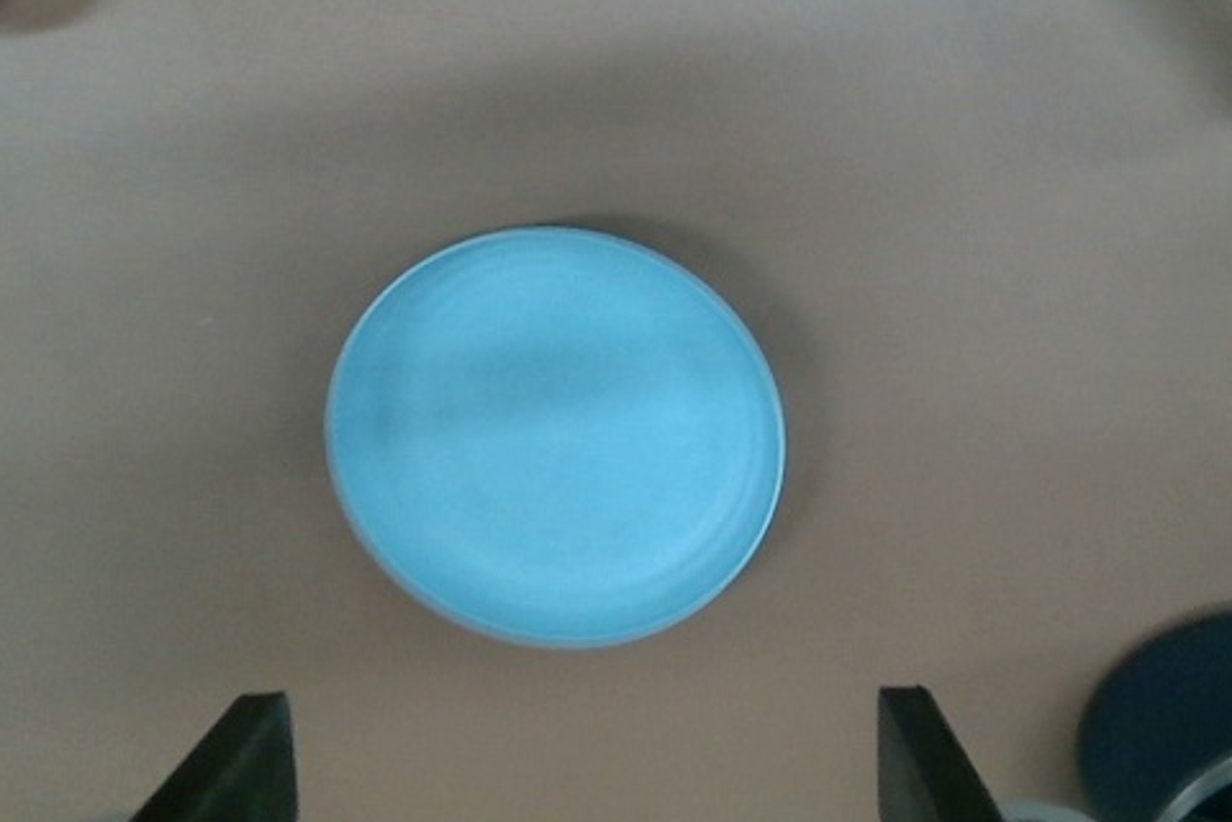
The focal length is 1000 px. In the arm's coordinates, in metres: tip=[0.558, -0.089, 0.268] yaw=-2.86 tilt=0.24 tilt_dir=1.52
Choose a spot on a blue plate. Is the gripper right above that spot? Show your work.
Blue plate: at (560, 437)
Where the gripper would land: (672, 270)
Offset right in the picture ≈ -0.051 m
Offset up in the picture ≈ -0.081 m
Picture right, in the arm's axes = (cos(yaw), sin(yaw)) = (cos(-2.86), sin(-2.86)) = (-0.961, -0.278)
Picture up, in the arm's axes = (-sin(yaw), cos(yaw)) = (0.278, -0.961)
Move = offset right × picture right + offset up × picture up = -0.051 × (-0.961, -0.278) + (-0.081) × (0.278, -0.961) = (0.026, 0.092) m
Goal = tip + move = (0.558, -0.089) + (0.026, 0.092) = (0.584, 0.003) m
Distance to move = √(0.026² + 0.092²) = 0.096 m
Lined up (within 0.02 m)? 0.096 ≥ 0.02, so no
